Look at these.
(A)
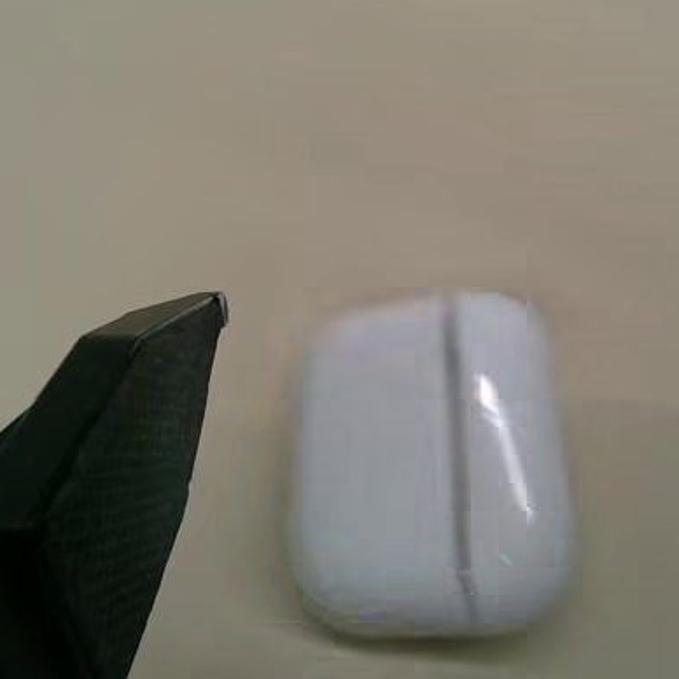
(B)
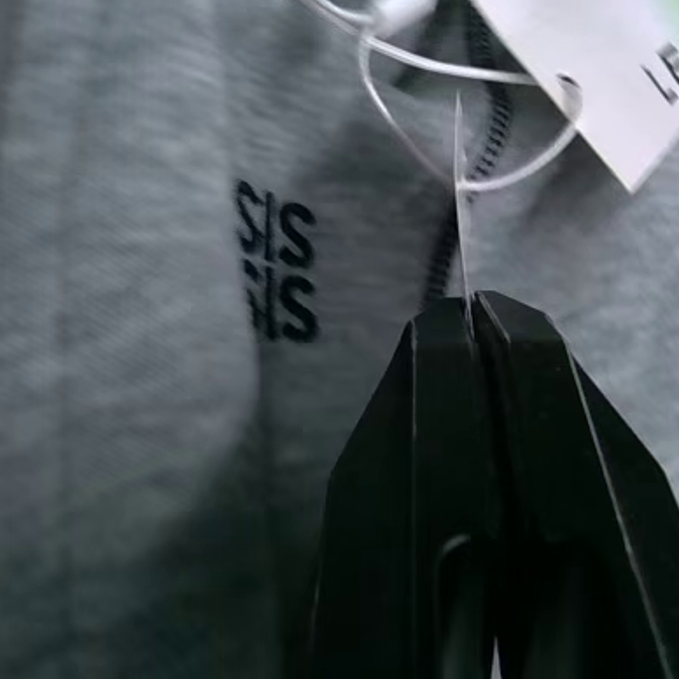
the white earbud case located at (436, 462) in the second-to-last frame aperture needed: 4.0 cm
